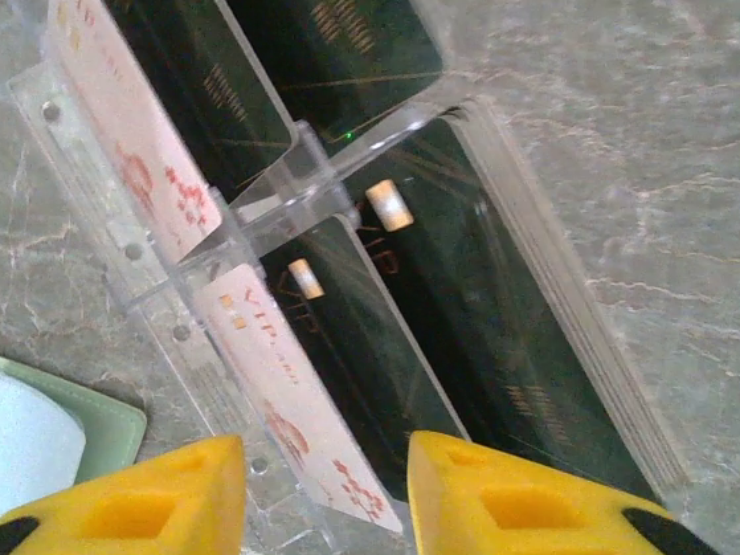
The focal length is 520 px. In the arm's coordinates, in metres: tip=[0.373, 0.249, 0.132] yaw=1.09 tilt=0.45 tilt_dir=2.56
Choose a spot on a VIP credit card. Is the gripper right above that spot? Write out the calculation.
VIP credit card: pixel (336, 33)
Where the gripper would land: (316, 392)
Gap right in the picture ≈ 0.004 m
Gap up in the picture ≈ 0.082 m
Picture right, in the arm's axes = (cos(yaw), sin(yaw)) = (cos(1.09), sin(1.09)) = (0.462, 0.887)
Picture up, in the arm's axes = (-sin(yaw), cos(yaw)) = (-0.887, 0.462)
Move = gap right × picture right + gap up × picture up = 0.004 × (0.462, 0.887) + 0.082 × (-0.887, 0.462) = (-0.071, 0.041) m
New position = tip + move = (0.373, 0.249) + (-0.071, 0.041) = (0.302, 0.290) m
Distance to move = √((-0.071)² + 0.041²) = 0.082 m
Lined up (within 0.02 m)? 0.082 ≥ 0.02, so no
